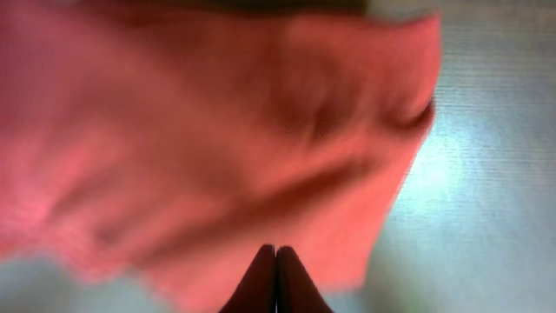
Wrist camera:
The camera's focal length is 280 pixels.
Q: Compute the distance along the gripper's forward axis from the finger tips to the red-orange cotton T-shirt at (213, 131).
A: Along the gripper's pointing direction, the red-orange cotton T-shirt lies ahead of the fingertips by 0.060m.
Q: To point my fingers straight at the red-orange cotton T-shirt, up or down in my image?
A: To face the red-orange cotton T-shirt head-on, the arm should shift in its camera frame up.
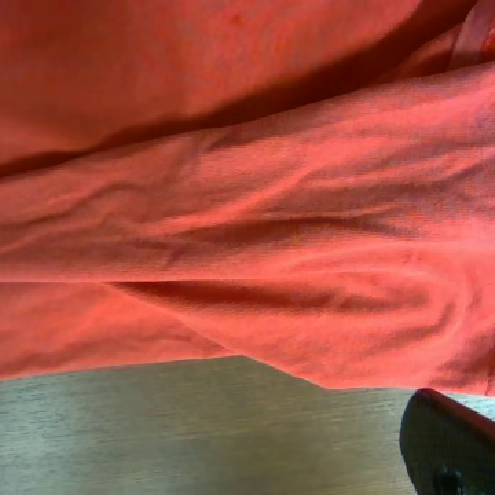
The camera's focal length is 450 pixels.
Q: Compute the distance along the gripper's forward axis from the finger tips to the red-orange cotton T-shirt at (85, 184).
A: Along the gripper's pointing direction, the red-orange cotton T-shirt lies ahead of the fingertips by 0.117m.
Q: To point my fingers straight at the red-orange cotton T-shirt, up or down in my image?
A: To face the red-orange cotton T-shirt head-on, the arm should shift in its camera frame up.
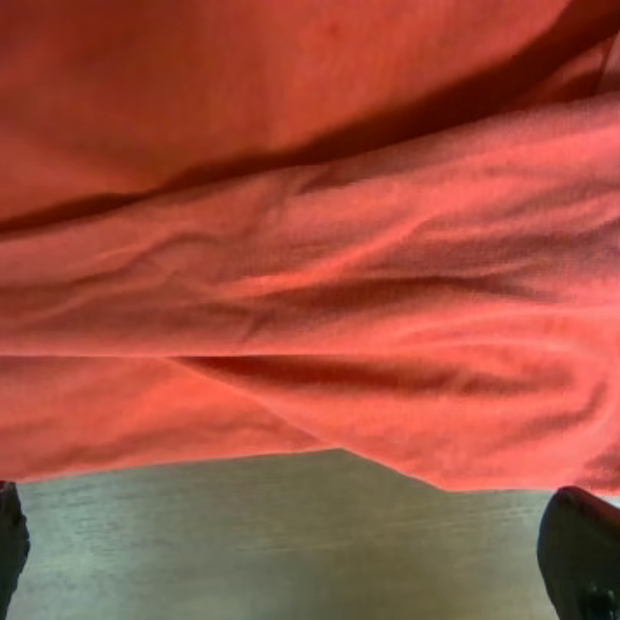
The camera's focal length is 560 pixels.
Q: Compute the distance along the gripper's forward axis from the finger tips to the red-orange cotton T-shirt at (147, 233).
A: Along the gripper's pointing direction, the red-orange cotton T-shirt lies ahead of the fingertips by 0.117m.
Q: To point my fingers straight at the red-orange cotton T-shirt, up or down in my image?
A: To face the red-orange cotton T-shirt head-on, the arm should shift in its camera frame up.
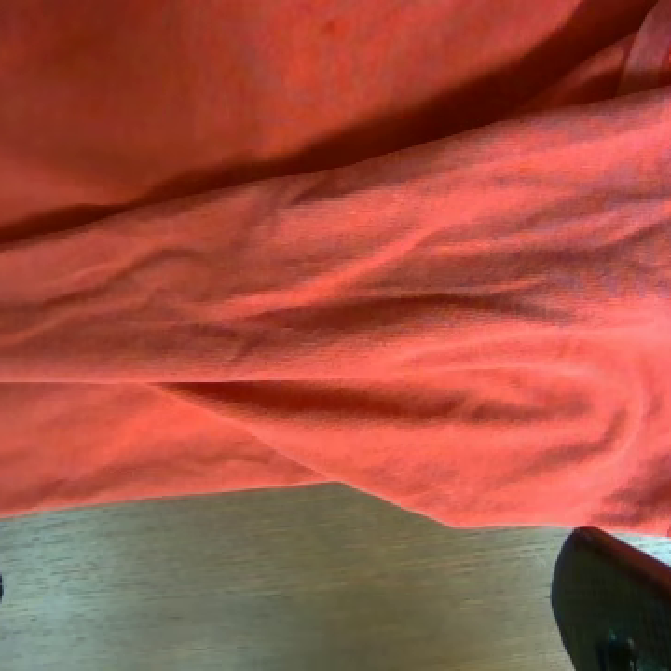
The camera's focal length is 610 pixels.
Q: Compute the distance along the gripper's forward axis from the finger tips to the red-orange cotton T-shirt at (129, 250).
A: Along the gripper's pointing direction, the red-orange cotton T-shirt lies ahead of the fingertips by 0.117m.
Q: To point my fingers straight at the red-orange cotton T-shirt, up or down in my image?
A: To face the red-orange cotton T-shirt head-on, the arm should shift in its camera frame up.
